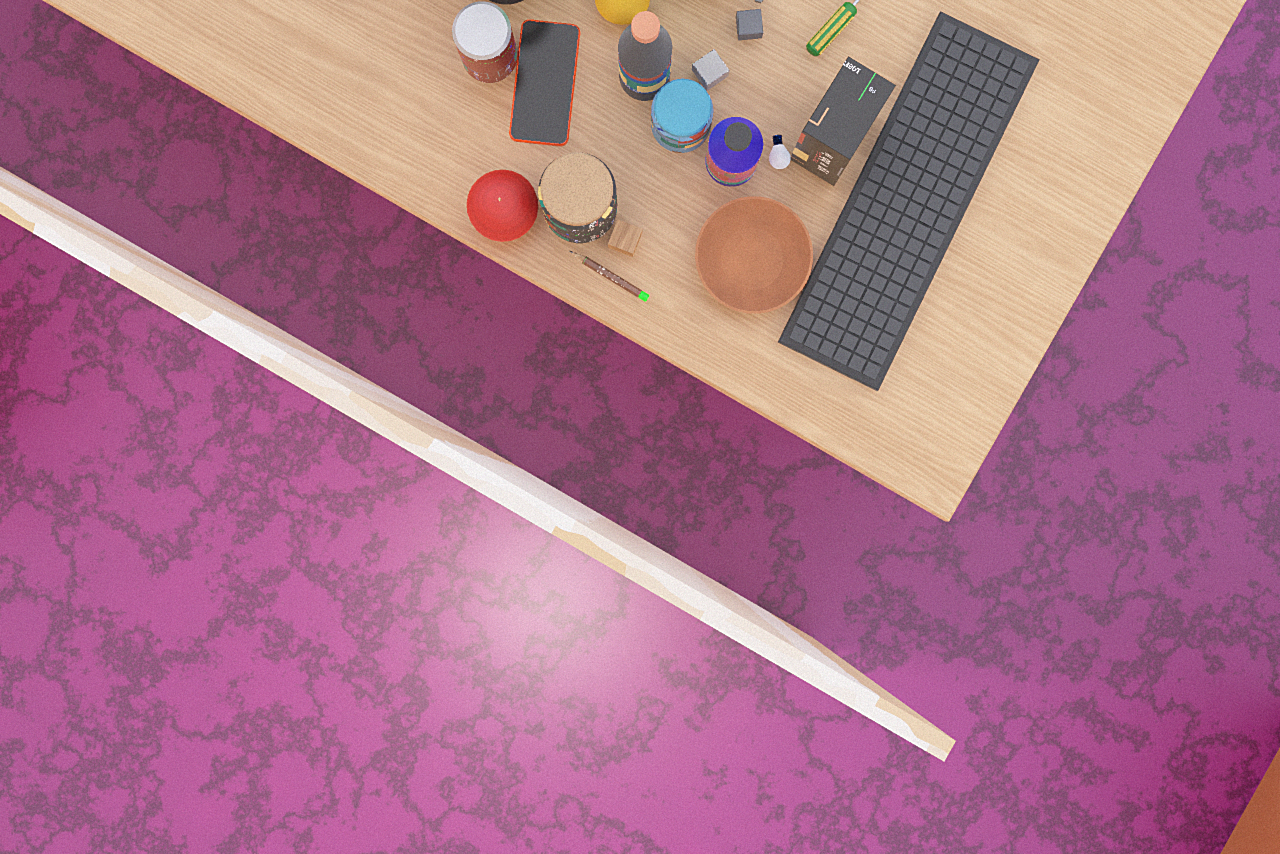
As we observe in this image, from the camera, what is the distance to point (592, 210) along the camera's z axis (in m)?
2.07

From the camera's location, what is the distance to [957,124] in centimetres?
219.3

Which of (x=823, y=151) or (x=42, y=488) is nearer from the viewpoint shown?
(x=823, y=151)

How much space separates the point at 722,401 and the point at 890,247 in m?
0.76

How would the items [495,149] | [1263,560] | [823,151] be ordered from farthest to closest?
[1263,560], [495,149], [823,151]

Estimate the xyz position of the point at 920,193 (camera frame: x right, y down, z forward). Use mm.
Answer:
(327, -272, 2189)

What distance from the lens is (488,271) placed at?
114.80 inches

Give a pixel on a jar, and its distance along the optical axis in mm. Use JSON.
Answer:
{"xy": [681, 115], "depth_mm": 2113}

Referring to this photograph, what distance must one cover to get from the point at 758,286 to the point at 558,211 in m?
0.27

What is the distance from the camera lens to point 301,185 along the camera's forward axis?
9.583ft

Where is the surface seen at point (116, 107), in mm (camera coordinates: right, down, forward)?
(-816, -498, 2926)

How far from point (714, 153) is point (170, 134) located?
3.839ft

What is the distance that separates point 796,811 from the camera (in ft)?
9.45

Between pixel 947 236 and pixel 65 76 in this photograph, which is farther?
pixel 65 76

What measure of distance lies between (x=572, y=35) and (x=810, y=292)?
412 millimetres

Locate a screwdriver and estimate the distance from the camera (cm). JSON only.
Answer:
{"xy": [832, 28], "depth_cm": 219.4}

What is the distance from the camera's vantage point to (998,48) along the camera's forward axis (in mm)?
2197

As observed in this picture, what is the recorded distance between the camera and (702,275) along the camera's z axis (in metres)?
2.17

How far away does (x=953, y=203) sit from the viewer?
219.2 cm
